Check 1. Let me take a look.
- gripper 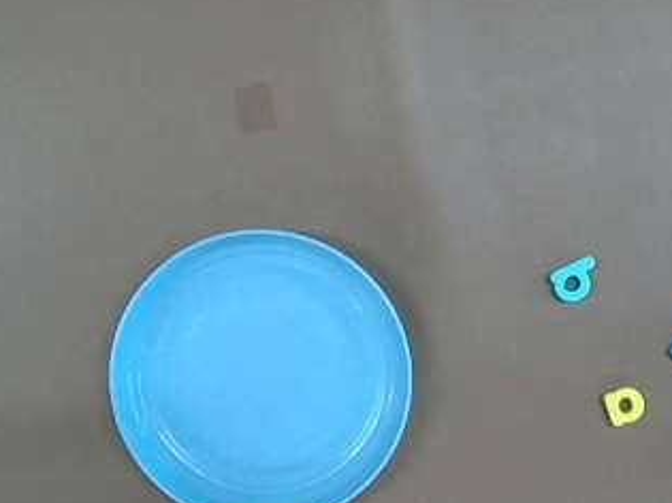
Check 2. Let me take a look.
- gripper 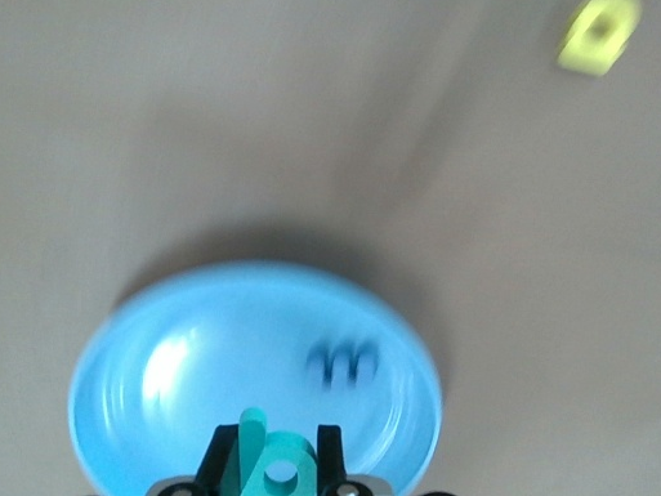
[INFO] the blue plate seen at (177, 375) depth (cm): 27
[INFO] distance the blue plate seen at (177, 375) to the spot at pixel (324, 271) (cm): 10
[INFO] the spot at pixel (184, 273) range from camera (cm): 25
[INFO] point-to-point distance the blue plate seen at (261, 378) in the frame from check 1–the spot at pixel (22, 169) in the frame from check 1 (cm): 21
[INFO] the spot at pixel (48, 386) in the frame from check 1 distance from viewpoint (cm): 56
